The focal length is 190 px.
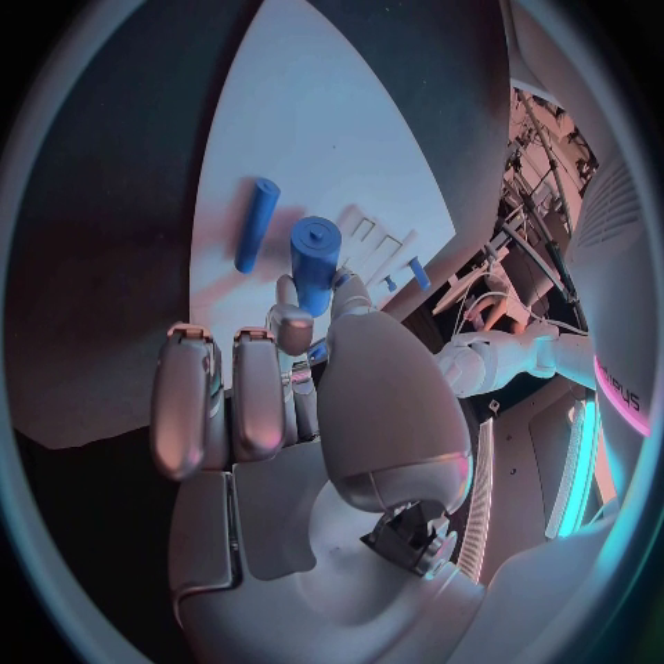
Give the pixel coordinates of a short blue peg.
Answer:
[314, 262]

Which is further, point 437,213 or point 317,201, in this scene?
point 437,213

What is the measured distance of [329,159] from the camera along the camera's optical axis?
0.094m

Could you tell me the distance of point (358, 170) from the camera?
109 mm

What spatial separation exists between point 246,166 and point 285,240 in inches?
2.23

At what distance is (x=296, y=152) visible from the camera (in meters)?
0.082

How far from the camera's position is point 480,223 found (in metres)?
0.321

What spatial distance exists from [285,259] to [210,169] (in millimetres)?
84

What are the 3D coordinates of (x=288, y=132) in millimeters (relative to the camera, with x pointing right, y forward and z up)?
(-19, 71, 79)

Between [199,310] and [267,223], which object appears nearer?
[267,223]

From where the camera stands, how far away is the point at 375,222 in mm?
146

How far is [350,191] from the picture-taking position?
0.398 feet

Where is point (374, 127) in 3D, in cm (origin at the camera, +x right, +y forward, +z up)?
(2.9, 8.6, 10.0)

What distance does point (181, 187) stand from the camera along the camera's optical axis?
0.217 feet

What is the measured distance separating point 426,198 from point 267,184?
0.558ft

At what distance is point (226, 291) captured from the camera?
0.137 meters

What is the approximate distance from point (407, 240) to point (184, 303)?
0.814 ft

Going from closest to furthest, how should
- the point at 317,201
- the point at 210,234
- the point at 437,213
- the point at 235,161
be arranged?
the point at 235,161 < the point at 210,234 < the point at 317,201 < the point at 437,213
